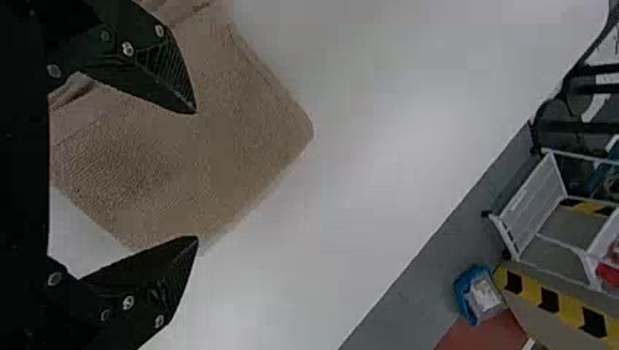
depth at the spot at pixel 429,269	166 centimeters
camera range to the spot at pixel 565,289	166 centimeters
camera depth of the spot at pixel 323,83	32 centimeters
distance between the spot at pixel 596,231 and the spot at pixel 429,269	100 centimeters
estimated depth of the spot at pixel 345,197	35 centimeters
